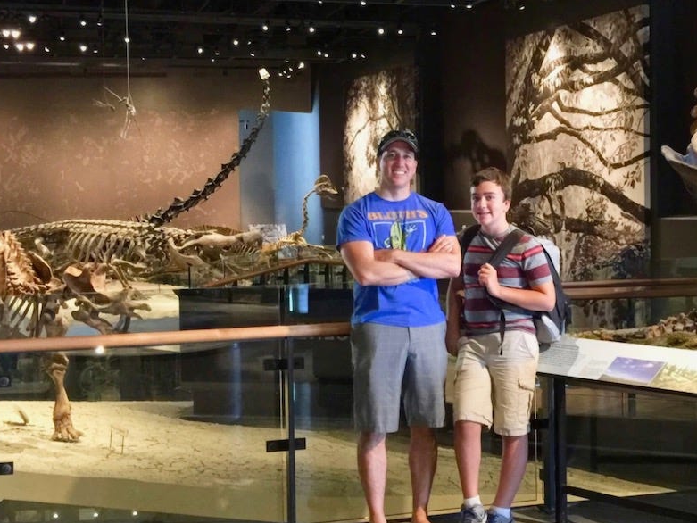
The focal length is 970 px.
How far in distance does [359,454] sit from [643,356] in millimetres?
1100

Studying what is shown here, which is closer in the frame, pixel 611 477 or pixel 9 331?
pixel 611 477

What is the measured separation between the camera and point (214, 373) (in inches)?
154

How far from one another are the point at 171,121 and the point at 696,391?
32.4 feet

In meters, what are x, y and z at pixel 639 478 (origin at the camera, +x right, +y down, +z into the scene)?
(1.25, 0.93, 4.09)

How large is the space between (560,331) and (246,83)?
964cm

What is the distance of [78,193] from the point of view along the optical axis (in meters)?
12.0

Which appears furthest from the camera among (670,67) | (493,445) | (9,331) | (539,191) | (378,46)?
(378,46)

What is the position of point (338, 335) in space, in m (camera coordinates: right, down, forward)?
(-0.04, 0.28, 3.77)

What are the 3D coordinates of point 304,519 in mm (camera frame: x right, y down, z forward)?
(-173, 1030, 3879)

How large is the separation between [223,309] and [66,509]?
107cm

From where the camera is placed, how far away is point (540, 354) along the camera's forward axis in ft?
12.1

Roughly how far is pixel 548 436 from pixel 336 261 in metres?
4.50

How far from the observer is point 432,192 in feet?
40.4

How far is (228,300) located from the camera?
14.4 feet

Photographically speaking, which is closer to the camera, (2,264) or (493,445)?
(493,445)

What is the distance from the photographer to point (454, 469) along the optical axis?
431cm

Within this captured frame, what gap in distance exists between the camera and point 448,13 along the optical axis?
1187cm

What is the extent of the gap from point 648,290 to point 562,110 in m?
4.94

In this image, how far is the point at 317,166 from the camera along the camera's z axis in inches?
520

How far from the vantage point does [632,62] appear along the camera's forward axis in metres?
8.58

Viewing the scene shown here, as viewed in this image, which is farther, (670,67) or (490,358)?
(670,67)

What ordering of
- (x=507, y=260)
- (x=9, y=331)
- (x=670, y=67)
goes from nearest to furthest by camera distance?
(x=507, y=260) → (x=9, y=331) → (x=670, y=67)
